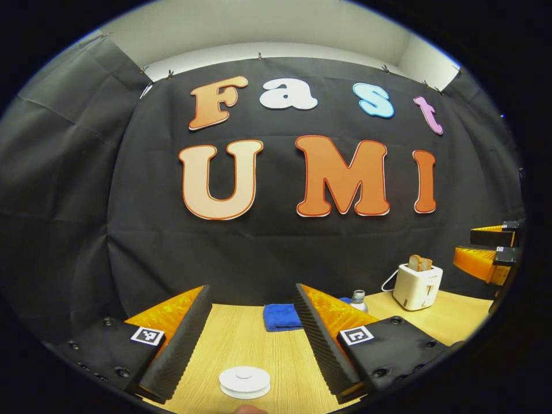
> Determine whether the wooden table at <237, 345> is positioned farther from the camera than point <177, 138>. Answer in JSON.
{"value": false}
